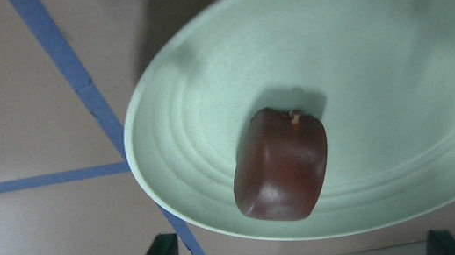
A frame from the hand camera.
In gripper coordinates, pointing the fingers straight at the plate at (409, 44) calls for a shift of 4.9 centimeters to the right and 7.8 centimeters up.
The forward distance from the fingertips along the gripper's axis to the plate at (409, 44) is 2.7 centimeters.
